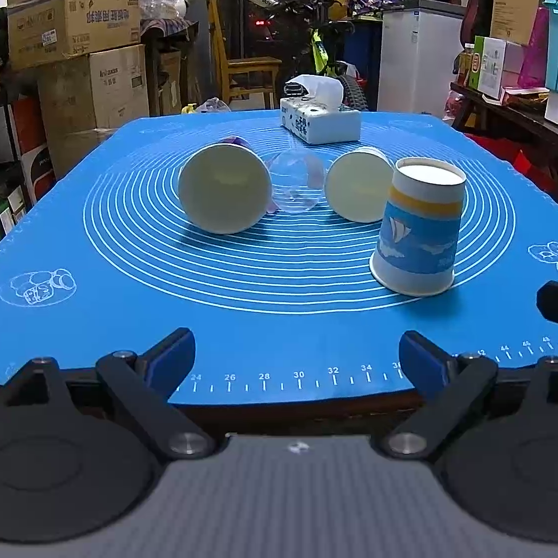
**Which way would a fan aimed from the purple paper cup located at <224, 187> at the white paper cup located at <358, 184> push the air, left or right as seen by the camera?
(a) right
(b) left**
a

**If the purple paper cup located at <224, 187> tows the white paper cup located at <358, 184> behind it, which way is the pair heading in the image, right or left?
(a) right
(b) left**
b

